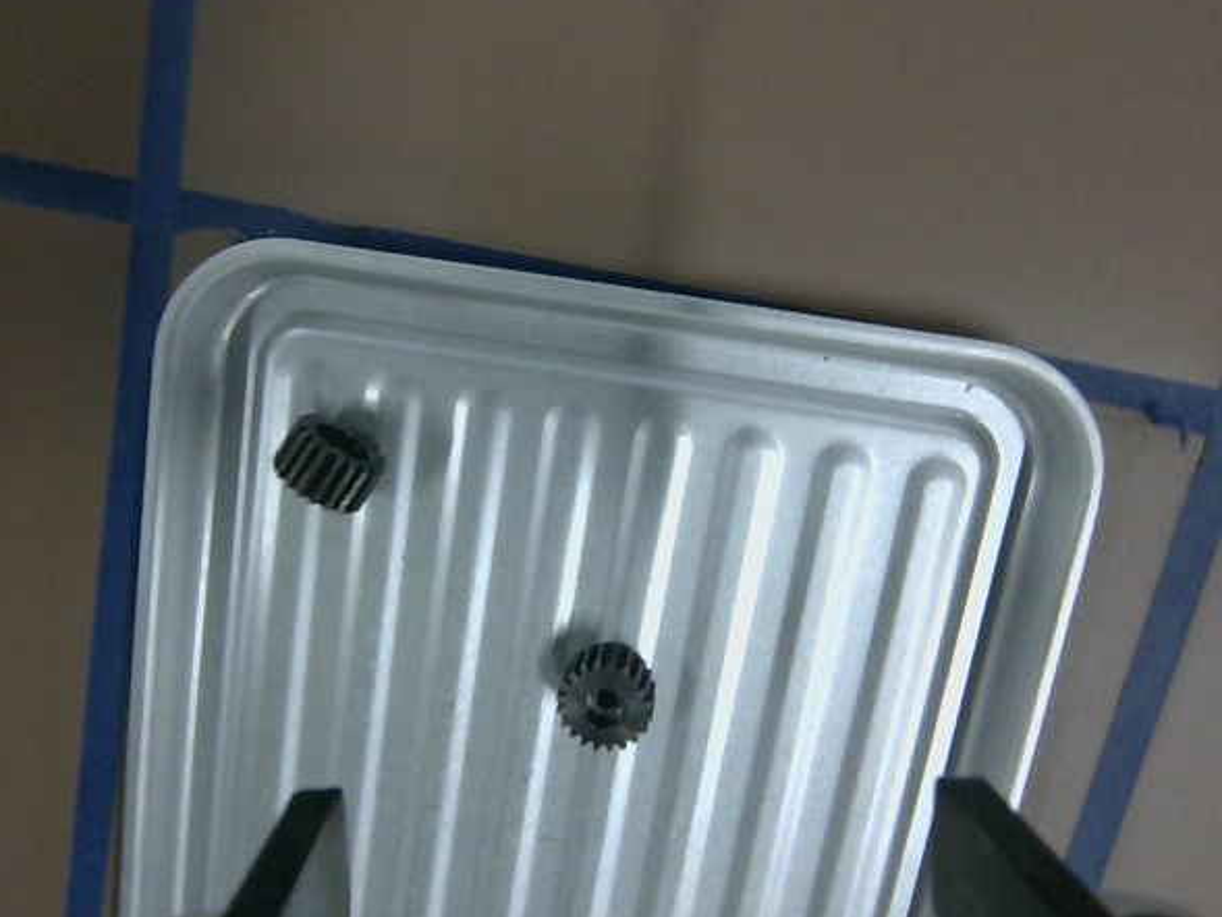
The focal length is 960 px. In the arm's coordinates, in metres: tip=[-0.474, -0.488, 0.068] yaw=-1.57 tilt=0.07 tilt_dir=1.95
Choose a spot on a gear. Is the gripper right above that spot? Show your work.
Gear: pixel (608, 696)
Spot straight below the gripper: (633, 684)
Offset right in the image: about -0.006 m
Offset up in the image: about -0.005 m
Image right, in the arm's axes = (cos(yaw), sin(yaw)) = (cos(-1.57), sin(-1.57)) = (0.001, -1.000)
Image up, in the arm's axes = (-sin(yaw), cos(yaw)) = (1.000, 0.001)
Move = offset right * image right + offset up * image up = -0.006 * (0.001, -1.000) + (-0.005) * (1.000, 0.001) = (-0.005, 0.006) m
New position = tip + move = (-0.474, -0.488) + (-0.005, 0.006) = (-0.479, -0.482) m
Distance to move = sqrt((-0.005)^2 + 0.006^2) = 0.008 m
Lined up (within 0.02 m)? 0.008 < 0.02, so yes
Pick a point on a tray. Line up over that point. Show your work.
Tray: pixel (1048, 501)
Spot straight below the gripper: (633, 684)
Offset right in the image: about 0.090 m
Offset up in the image: about 0.039 m
Image right, in the arm's axes = (cos(yaw), sin(yaw)) = (cos(-1.57), sin(-1.57)) = (0.001, -1.000)
Image up, in the arm's axes = (-sin(yaw), cos(yaw)) = (1.000, 0.001)
Move = offset right * image right + offset up * image up = 0.090 * (0.001, -1.000) + 0.039 * (1.000, 0.001) = (0.039, -0.090) m
New position = tip + move = (-0.474, -0.488) + (0.039, -0.090) = (-0.435, -0.578) m
Distance to move = sqrt(0.039^2 + (-0.090)^2) = 0.098 m
Lined up already (within 0.02 m)? 0.098 >= 0.02, so no
